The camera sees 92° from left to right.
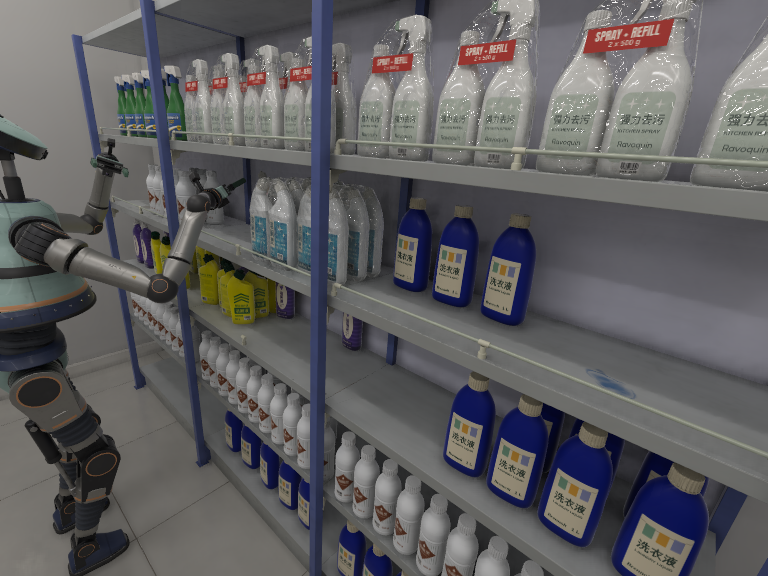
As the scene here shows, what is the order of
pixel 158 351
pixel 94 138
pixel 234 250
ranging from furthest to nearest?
pixel 158 351, pixel 94 138, pixel 234 250

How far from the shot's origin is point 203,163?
1.936 metres

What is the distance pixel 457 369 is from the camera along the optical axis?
1.152m

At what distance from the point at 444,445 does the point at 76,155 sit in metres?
2.624

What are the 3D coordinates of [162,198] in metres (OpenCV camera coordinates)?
(-0.991, -0.400, 1.666)

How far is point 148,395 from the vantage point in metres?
2.377

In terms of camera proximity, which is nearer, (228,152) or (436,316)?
(436,316)

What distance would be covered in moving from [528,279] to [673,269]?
0.896 feet

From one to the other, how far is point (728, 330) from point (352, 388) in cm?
91.4

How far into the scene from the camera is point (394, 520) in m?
1.063

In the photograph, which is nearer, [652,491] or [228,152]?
[652,491]

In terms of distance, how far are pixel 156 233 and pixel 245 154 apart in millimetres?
1165

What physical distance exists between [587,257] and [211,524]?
5.894 ft

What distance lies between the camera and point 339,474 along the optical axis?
3.713 ft

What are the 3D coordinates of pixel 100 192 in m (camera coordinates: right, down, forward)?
(-1.152, -0.388, 1.513)

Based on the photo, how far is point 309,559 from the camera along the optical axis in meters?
1.304

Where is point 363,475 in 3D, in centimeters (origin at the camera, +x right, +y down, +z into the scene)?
(-5.8, 53.5, 106.3)

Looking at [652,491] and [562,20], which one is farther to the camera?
[562,20]

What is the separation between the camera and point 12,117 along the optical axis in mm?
1965

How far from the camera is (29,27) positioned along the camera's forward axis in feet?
6.312

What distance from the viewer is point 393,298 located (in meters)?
0.978

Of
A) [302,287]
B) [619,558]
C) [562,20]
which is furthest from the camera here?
[302,287]

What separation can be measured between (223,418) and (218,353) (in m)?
0.619
